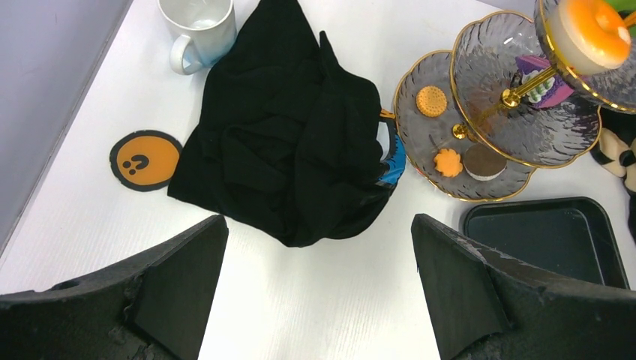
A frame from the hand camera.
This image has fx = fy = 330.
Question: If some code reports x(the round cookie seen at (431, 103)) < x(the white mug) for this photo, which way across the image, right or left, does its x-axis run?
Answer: left

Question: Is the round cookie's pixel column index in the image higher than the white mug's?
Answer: yes

